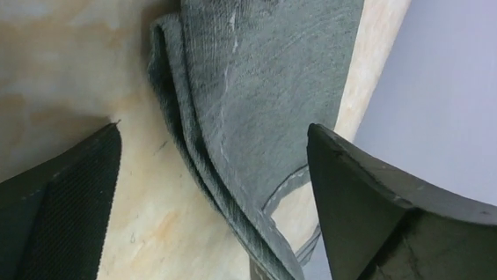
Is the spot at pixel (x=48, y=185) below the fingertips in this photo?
yes
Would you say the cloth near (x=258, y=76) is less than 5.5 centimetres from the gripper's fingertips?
no
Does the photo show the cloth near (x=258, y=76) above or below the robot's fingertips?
above
